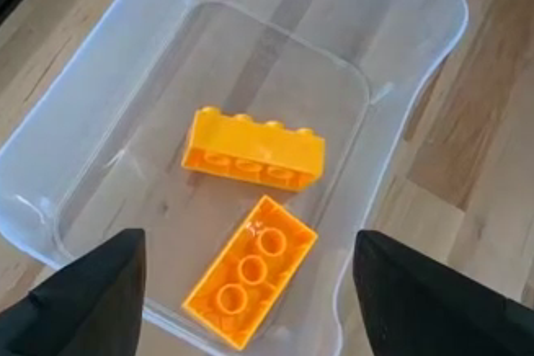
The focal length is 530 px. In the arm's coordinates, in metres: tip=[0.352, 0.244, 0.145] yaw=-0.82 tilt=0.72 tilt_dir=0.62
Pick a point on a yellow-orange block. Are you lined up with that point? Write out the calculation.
Yellow-orange block: at (237, 149)
Spot straight below the gripper: (200, 316)
Error right in the image ≈ 0.016 m
Error up in the image ≈ 0.076 m
Image right, in the arm's axes = (cos(yaw), sin(yaw)) = (cos(-0.82), sin(-0.82)) = (0.682, -0.731)
Image up, in the arm's axes = (-sin(yaw), cos(yaw)) = (0.731, 0.682)
Move = error right × image right + error up × image up = 0.016 × (0.682, -0.731) + 0.076 × (0.731, 0.682) = (0.066, 0.040) m
Goal = tip + move = (0.352, 0.244) + (0.066, 0.040) = (0.418, 0.284) m
Length of the move = √(0.066² + 0.040²) = 0.077 m
Lined up (within 0.02 m)? 0.077 ≥ 0.02, so no
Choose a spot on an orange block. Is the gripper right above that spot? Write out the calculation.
Orange block: at (234, 296)
Spot straight below the gripper: (200, 316)
Error right in the image ≈ 0.015 m
Error up in the image ≈ 0.009 m
Image right, in the arm's axes = (cos(yaw), sin(yaw)) = (cos(-0.82), sin(-0.82)) = (0.682, -0.731)
Image up, in the arm's axes = (-sin(yaw), cos(yaw)) = (0.731, 0.682)
Move = error right × image right + error up × image up = 0.015 × (0.682, -0.731) + 0.009 × (0.731, 0.682) = (0.017, -0.005) m
Goal = tip + move = (0.352, 0.244) + (0.017, -0.005) = (0.369, 0.239) m
Length of the move = √(0.017² + (-0.005)²) = 0.018 m
Lined up (within 0.02 m)? 0.018 < 0.02, so yes
